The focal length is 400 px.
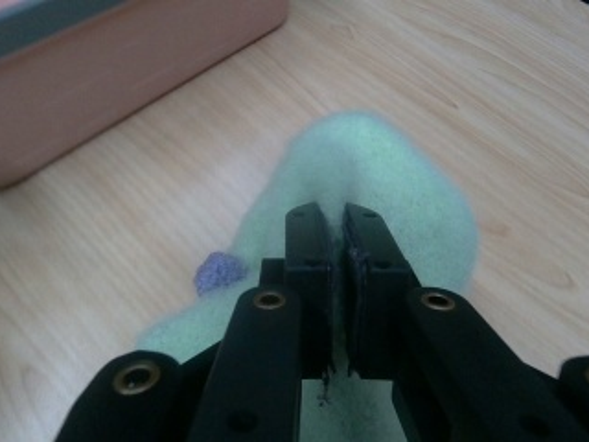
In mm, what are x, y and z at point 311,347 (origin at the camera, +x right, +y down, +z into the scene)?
(4, 25, 81)

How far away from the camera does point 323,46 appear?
0.952 feet

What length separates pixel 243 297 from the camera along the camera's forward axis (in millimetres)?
75

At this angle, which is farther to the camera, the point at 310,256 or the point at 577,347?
the point at 577,347

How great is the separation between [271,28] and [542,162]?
0.204 m

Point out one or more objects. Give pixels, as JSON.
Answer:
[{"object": "green glove", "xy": [361, 174]}]

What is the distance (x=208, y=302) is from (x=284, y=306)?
12.8 centimetres

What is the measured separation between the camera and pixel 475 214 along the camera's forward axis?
23.3cm

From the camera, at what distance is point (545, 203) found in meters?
0.241

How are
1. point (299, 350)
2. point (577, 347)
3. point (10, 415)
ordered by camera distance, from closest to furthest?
1. point (299, 350)
2. point (10, 415)
3. point (577, 347)

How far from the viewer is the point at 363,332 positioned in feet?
0.262

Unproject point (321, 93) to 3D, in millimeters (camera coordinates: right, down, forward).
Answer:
(18, -86, 268)

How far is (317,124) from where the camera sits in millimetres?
252

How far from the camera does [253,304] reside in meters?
0.072

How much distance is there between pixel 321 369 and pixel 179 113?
20.9 cm

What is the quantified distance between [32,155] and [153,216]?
2.79 inches

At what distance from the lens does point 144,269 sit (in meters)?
0.200

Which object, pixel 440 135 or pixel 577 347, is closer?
pixel 577 347
